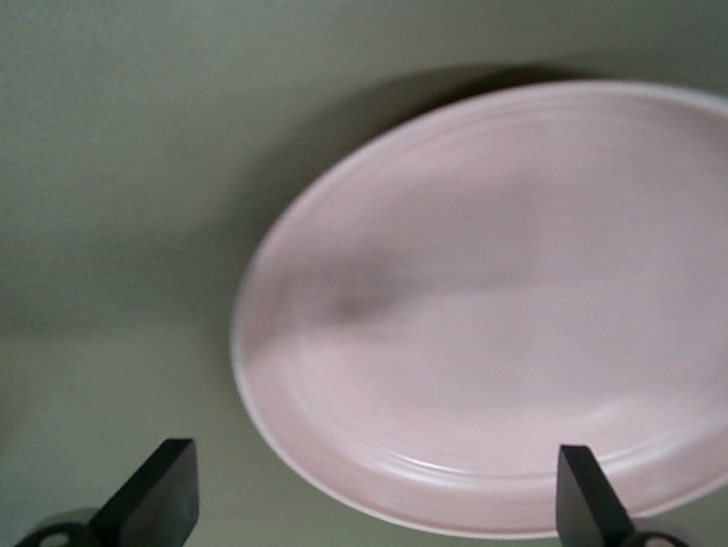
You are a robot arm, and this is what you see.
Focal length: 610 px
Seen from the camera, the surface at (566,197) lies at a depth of 182 mm.
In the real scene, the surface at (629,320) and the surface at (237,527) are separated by 210 mm, point to point.
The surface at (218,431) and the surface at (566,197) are 170 mm apart.
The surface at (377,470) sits 249 mm from the camera.
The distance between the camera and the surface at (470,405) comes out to 240 mm.
